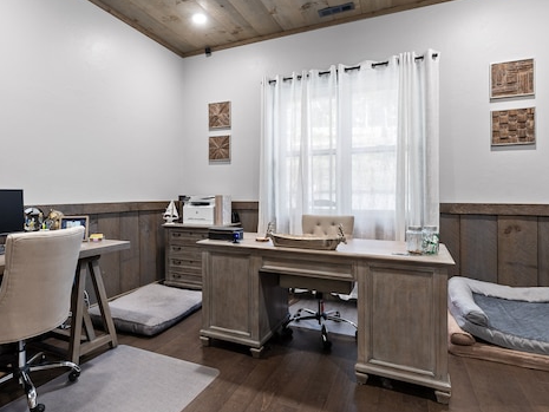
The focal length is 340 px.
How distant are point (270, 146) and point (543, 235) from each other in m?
2.70

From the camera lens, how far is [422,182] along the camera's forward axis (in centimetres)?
341

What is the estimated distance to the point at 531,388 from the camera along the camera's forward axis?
2.16 meters

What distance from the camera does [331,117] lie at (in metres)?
3.73

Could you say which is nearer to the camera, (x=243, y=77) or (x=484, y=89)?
(x=484, y=89)

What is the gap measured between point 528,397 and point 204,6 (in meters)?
3.99

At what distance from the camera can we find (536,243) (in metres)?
3.27

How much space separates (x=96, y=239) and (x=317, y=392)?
201cm

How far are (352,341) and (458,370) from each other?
0.71 metres

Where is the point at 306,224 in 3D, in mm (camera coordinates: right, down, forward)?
(277, 171, 3145)

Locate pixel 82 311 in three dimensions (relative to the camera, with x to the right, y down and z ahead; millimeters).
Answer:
(-1348, 733, 2249)

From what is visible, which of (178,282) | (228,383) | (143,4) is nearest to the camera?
(228,383)

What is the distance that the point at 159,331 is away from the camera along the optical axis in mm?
2776

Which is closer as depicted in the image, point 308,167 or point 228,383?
point 228,383

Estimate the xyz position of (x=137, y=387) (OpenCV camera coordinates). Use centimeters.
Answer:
(-84, 110, 200)

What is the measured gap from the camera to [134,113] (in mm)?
3683

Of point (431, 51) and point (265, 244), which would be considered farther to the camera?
point (431, 51)

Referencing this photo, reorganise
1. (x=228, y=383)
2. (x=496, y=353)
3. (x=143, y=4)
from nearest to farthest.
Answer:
(x=228, y=383) → (x=496, y=353) → (x=143, y=4)

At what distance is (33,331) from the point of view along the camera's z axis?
169cm

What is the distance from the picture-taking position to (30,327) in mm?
1670

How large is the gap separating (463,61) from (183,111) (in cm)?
326

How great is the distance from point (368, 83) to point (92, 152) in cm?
291

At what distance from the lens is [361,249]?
228 centimetres
